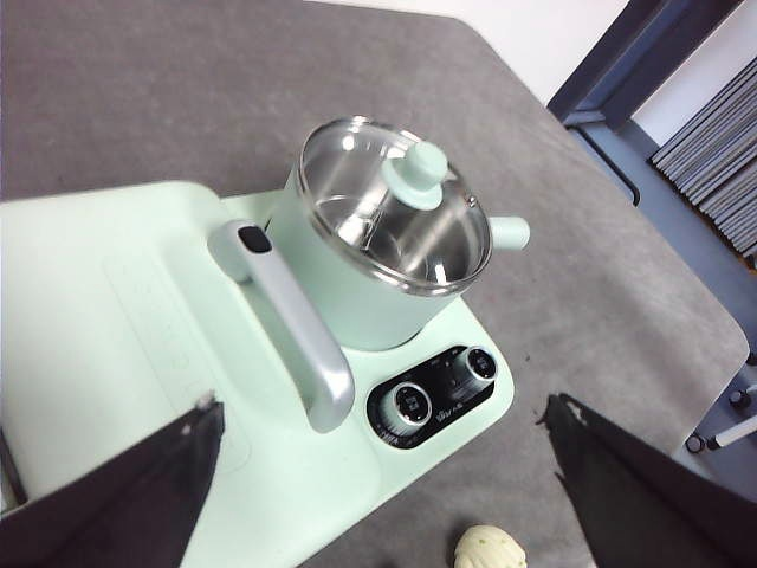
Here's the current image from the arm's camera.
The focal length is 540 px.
The lid knob, left of the hand or right of it?
Answer: right
if the hand moves 600 millimeters straight ahead, does it still fall short of the lid knob
(yes/no)
Answer: no
Where is the lid knob vertically relative to where my hand is pointing, in the wrist camera image in millimeters? No need to be exact.
Answer: up 13 millimeters
